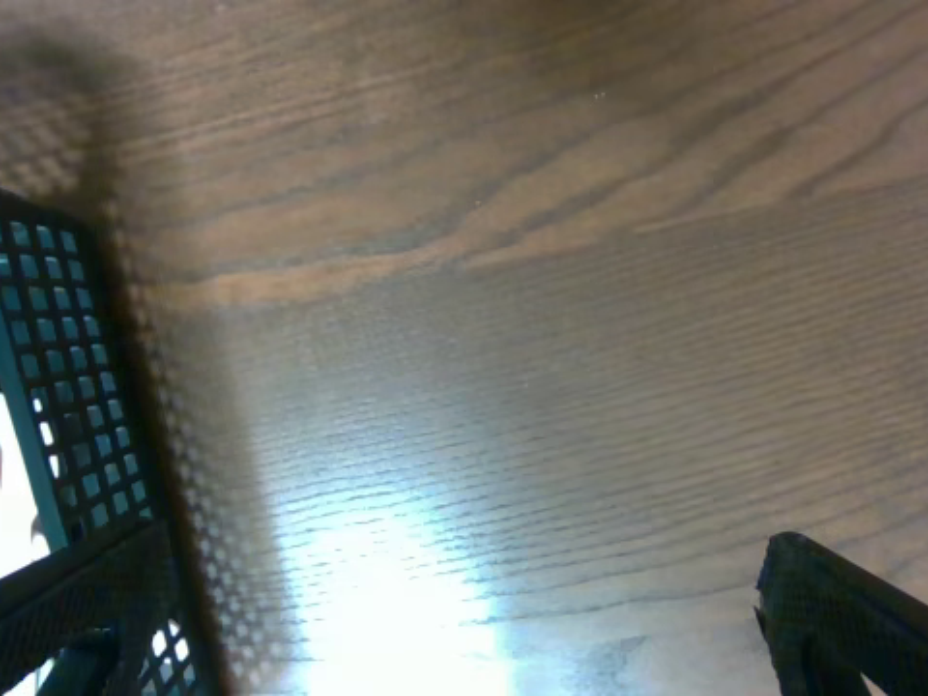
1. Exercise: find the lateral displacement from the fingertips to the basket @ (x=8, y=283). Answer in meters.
0.154 meters left
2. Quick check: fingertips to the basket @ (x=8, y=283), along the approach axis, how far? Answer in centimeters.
Roughly 12.8 centimeters
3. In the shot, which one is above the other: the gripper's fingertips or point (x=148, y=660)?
The gripper's fingertips
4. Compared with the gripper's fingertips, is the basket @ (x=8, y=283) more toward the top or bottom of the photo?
Top
